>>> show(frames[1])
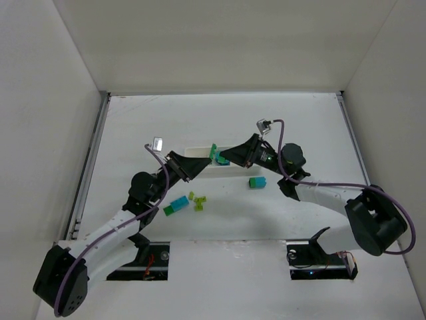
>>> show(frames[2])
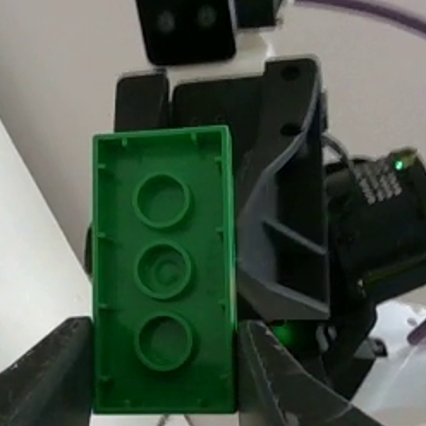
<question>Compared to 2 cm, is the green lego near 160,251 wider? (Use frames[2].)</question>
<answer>yes</answer>
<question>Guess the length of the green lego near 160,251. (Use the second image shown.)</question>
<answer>6.1 cm</answer>
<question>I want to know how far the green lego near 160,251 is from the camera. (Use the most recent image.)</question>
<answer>14.6 cm</answer>
